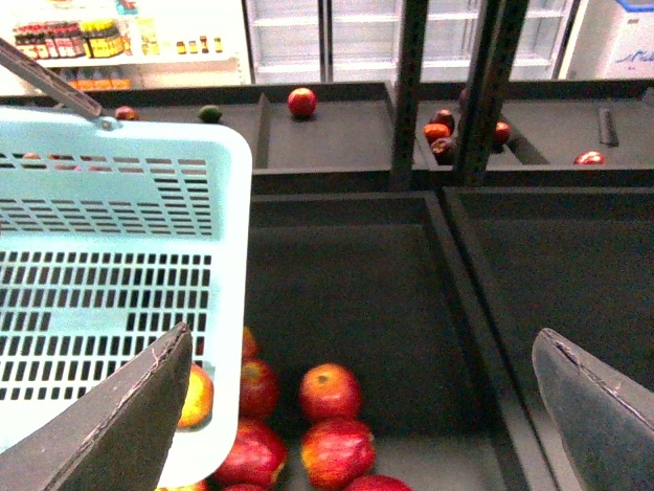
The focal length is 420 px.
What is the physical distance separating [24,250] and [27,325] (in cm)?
9.3

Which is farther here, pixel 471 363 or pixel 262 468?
pixel 471 363

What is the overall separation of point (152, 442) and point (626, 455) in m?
0.088

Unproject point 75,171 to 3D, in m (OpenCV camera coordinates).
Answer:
(-0.250, -0.074, 0.412)

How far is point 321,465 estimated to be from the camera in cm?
44.0

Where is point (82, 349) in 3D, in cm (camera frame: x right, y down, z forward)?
(-28.0, 11.9, 47.2)

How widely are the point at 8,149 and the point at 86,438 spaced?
1.403 feet

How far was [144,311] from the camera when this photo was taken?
497 mm

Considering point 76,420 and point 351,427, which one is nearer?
point 76,420

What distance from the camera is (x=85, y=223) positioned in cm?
49.7

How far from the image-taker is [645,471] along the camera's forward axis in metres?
0.069

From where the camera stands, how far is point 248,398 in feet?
1.586

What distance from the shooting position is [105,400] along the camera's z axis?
2.82 inches

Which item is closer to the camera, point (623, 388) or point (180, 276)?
point (623, 388)

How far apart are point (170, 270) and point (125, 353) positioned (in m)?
0.109

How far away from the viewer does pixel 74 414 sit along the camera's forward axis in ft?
0.226

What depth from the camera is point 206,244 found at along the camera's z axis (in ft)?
1.774

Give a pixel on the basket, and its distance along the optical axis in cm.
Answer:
(109, 264), 51.3 cm
